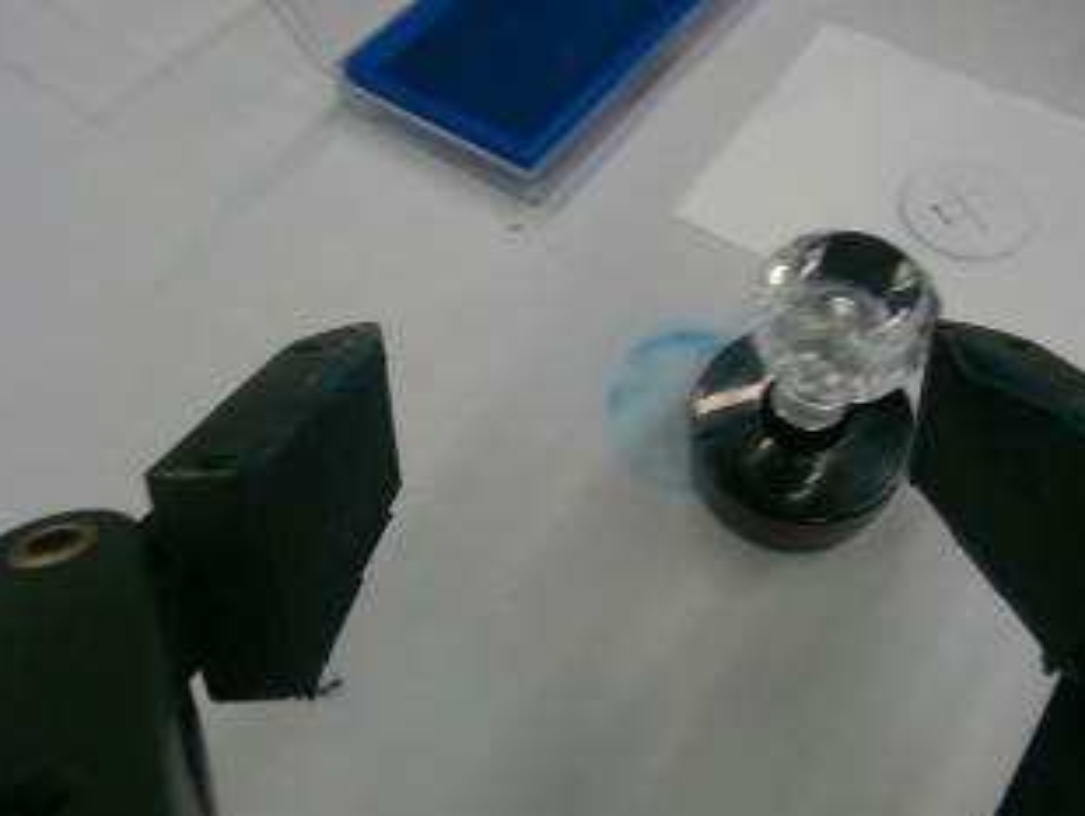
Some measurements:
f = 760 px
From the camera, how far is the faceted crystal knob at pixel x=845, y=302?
13.5 centimeters from the camera.
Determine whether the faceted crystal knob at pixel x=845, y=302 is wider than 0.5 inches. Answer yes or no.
yes
